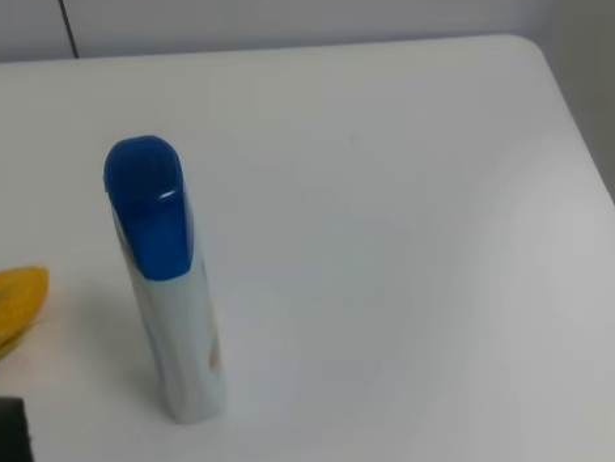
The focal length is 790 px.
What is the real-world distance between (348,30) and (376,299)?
0.289 m

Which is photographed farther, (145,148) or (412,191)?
(412,191)

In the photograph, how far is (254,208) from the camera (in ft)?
1.815

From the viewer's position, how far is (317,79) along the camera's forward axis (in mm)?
660

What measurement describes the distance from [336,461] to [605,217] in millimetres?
264

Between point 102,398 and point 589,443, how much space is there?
270mm

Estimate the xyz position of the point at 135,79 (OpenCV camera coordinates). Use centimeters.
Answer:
(-14.2, -12.5, 66.0)

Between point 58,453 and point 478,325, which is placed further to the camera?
point 478,325

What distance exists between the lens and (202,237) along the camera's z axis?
0.535m

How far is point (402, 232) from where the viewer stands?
1.758 feet

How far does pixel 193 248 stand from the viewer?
346mm

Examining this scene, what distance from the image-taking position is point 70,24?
662mm

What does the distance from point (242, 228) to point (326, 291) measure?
0.080 m

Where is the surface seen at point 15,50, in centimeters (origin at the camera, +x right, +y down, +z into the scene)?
(-24.5, -15.1, 67.8)

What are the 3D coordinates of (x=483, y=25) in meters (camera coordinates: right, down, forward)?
(0.154, -0.180, 0.700)

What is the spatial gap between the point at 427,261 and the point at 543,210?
0.098 m

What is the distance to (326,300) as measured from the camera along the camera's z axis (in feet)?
1.624

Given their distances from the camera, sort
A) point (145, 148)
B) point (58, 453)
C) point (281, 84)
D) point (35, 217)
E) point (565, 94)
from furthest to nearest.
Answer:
point (565, 94)
point (281, 84)
point (35, 217)
point (58, 453)
point (145, 148)

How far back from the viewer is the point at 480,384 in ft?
1.479

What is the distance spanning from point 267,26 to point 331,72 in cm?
6.8

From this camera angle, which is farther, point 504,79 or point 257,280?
point 504,79

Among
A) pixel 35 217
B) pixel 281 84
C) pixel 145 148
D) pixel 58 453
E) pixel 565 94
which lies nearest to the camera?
pixel 145 148

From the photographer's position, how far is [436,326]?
1.576ft
